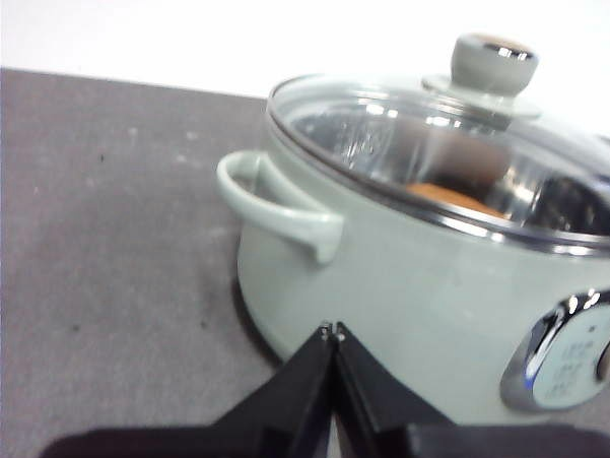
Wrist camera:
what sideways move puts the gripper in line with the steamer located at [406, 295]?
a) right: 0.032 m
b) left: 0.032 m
a
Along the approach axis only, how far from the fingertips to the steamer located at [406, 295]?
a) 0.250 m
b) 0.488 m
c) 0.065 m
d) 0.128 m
c
